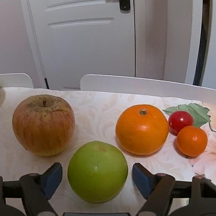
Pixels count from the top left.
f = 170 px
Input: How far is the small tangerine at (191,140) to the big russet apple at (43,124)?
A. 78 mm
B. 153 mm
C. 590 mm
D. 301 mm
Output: B. 153 mm
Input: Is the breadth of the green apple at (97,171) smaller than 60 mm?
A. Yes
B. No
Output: A. Yes
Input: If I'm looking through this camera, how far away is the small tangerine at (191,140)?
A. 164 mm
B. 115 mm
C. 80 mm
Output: A. 164 mm
